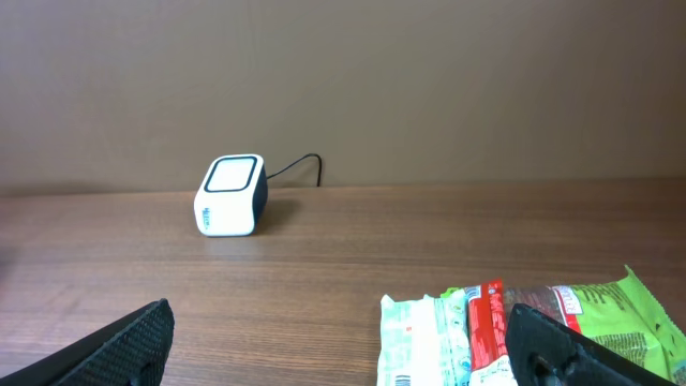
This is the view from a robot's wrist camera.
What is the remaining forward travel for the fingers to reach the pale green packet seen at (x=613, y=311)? Roughly 13.7 centimeters
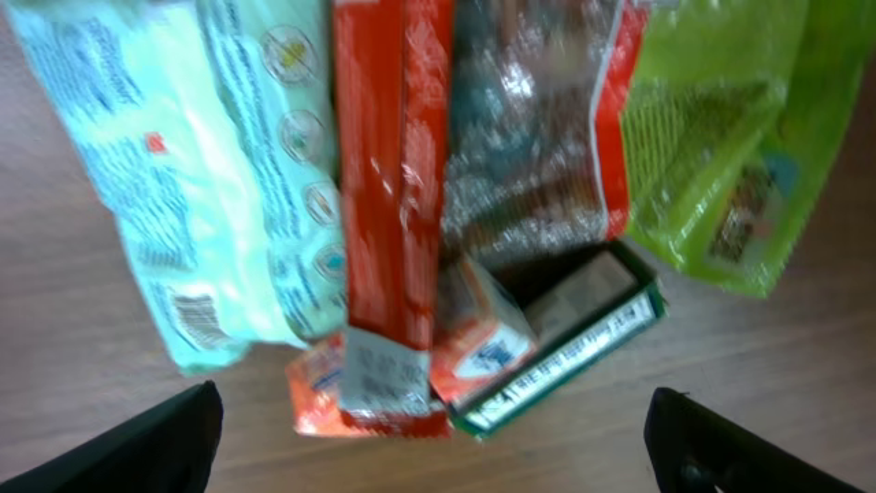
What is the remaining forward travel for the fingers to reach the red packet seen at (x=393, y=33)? Roughly 4.1 centimeters
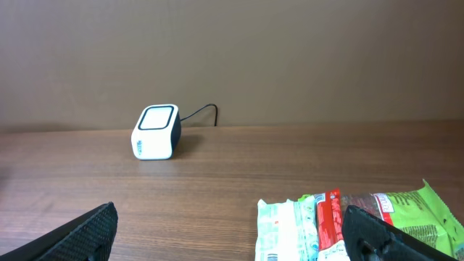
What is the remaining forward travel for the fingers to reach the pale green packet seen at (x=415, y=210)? Roughly 13.6 centimeters
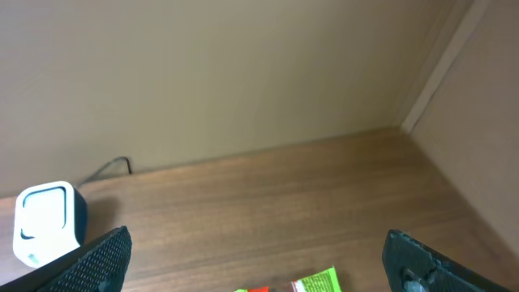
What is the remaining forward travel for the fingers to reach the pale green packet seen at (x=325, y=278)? Roughly 21.9 centimeters
